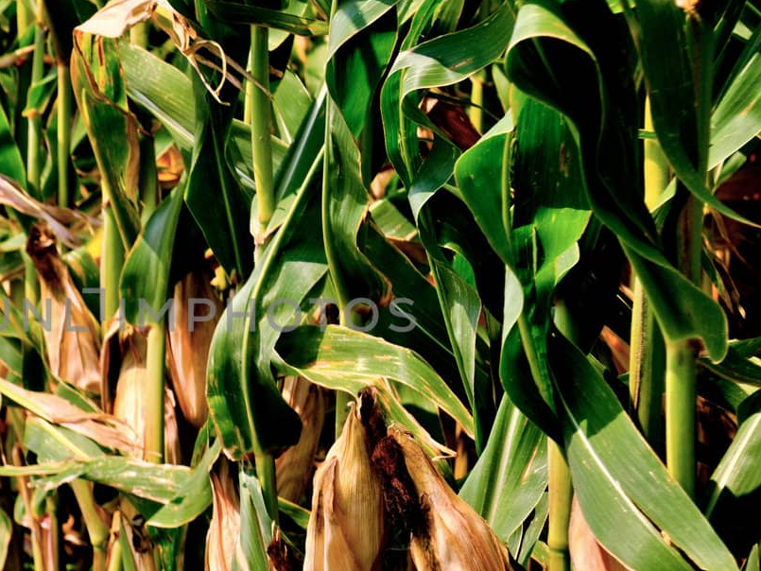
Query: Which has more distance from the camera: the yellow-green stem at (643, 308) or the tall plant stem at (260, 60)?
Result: the tall plant stem
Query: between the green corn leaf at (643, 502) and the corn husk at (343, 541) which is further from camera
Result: the corn husk
